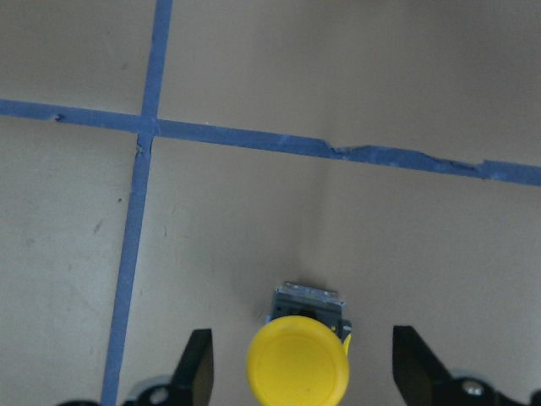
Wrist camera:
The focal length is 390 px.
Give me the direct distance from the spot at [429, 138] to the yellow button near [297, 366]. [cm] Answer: 13.5
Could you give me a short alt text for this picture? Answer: Gripper above a round yellow object near blue tape lines
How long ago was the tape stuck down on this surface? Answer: I can't tell from the photo when the tape was put down.
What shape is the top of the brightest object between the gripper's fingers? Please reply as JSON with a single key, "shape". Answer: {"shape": "circle"}
